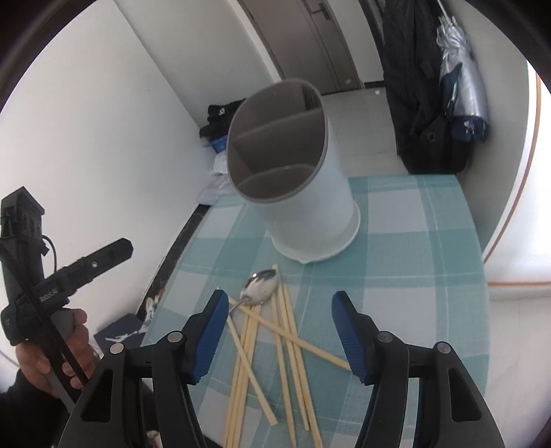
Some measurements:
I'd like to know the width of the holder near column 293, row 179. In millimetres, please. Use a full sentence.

Measured across, the holder near column 293, row 179 comes to 99 millimetres.

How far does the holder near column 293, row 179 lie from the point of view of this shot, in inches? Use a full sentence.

Seen from the camera, the holder near column 293, row 179 lies at a depth of 6.9 inches.

